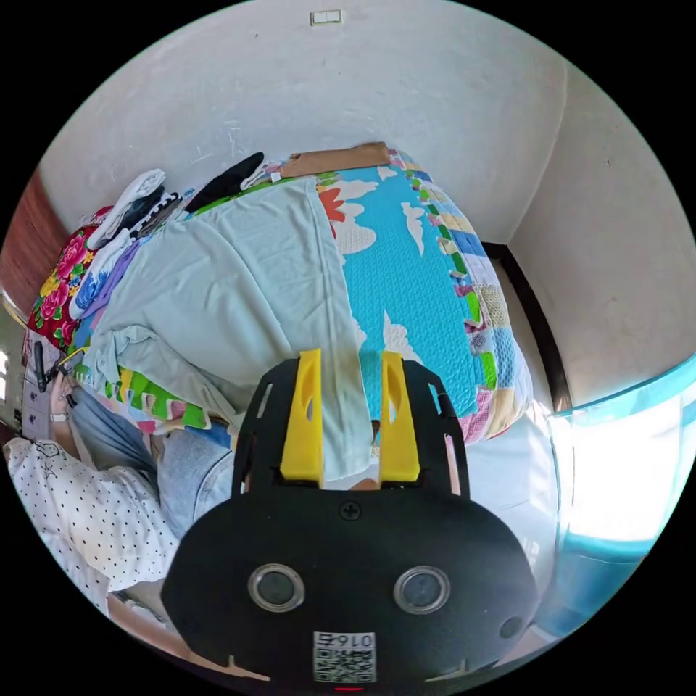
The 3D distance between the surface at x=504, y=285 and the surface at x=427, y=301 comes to 156.3 cm.
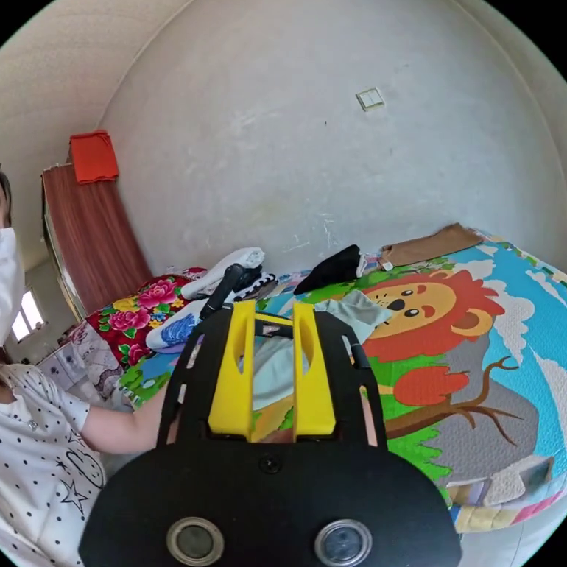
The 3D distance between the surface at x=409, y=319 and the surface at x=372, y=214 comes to 90.2 cm.
